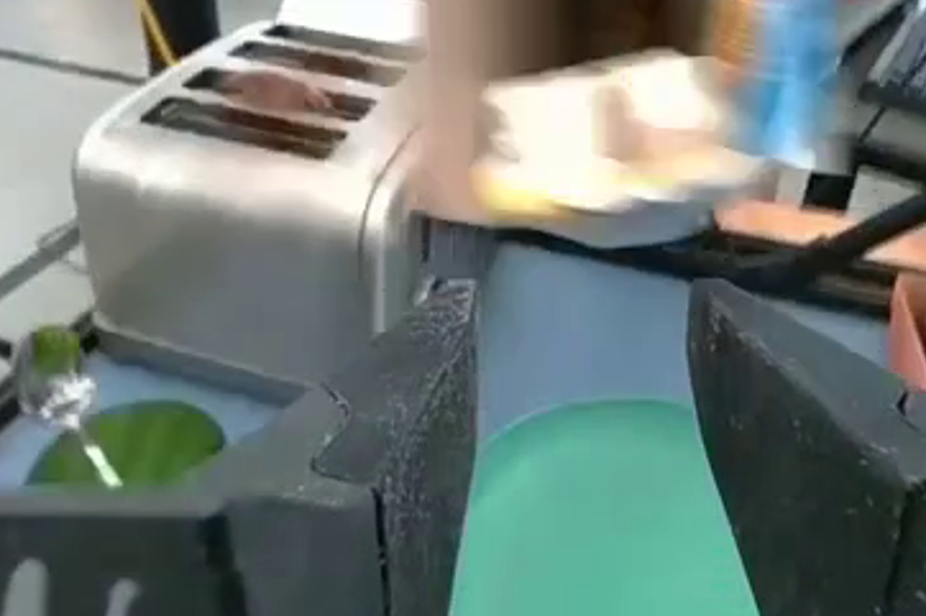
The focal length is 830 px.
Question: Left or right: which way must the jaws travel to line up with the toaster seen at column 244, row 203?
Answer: Left

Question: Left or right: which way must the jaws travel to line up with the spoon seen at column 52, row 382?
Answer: Left

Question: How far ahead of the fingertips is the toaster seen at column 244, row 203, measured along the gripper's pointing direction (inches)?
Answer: ~15.0 in

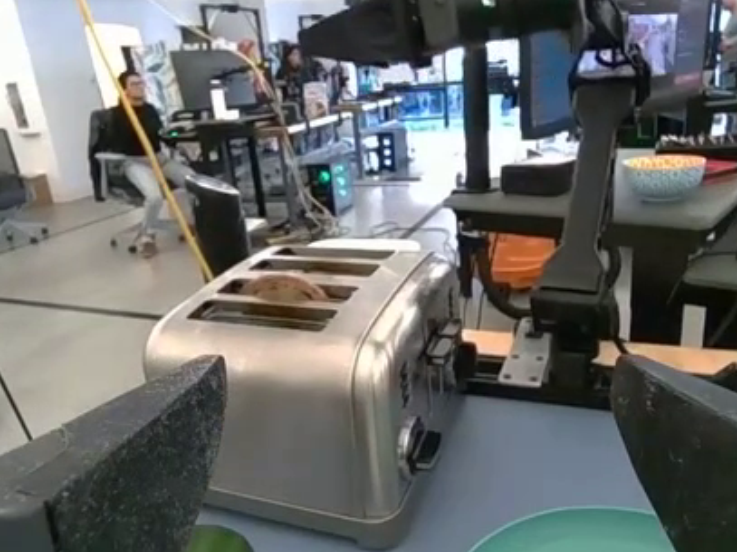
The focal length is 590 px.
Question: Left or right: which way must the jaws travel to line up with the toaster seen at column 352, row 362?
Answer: Left

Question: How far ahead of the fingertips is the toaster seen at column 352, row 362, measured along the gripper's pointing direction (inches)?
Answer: ~12.3 in

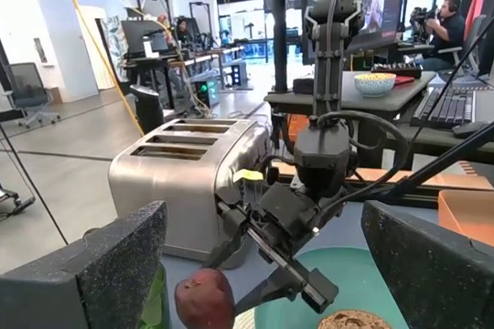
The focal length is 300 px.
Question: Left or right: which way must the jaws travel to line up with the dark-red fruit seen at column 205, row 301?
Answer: Left

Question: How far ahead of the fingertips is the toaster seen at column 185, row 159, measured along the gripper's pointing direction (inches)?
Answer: ~14.4 in

